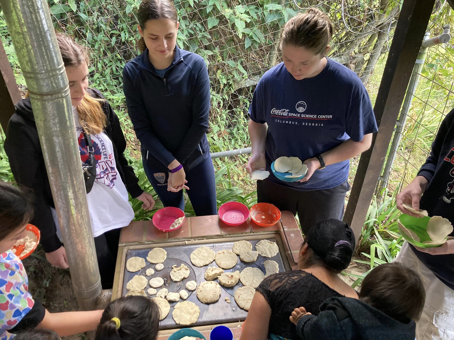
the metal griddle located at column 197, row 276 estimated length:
0.68 m
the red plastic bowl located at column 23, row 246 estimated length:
0.14 m
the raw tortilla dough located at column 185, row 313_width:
0.11 m
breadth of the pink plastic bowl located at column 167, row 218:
0.16 m
